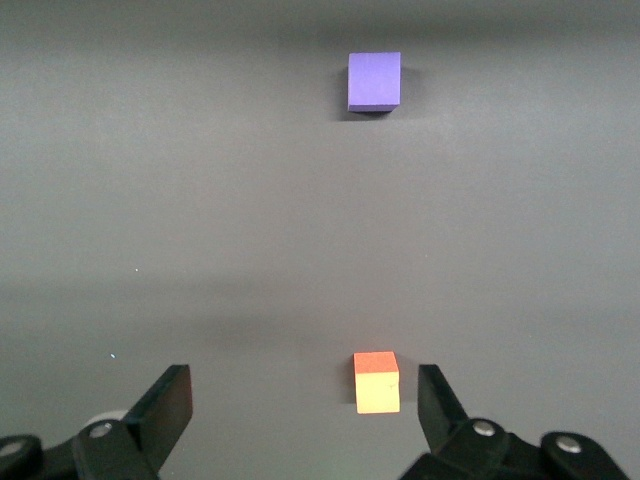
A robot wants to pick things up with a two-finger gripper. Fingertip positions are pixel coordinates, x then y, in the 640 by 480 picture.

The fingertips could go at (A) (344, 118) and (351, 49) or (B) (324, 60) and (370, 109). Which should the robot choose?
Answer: A

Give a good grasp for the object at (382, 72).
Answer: [[339, 85], [404, 84]]

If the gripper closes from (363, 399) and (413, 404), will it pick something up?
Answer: No

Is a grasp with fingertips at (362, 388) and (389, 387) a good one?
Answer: No

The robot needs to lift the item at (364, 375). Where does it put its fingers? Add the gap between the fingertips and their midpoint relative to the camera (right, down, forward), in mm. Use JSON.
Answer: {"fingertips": [[349, 381], [402, 380]], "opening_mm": 78, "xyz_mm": [78, 204, 566]}

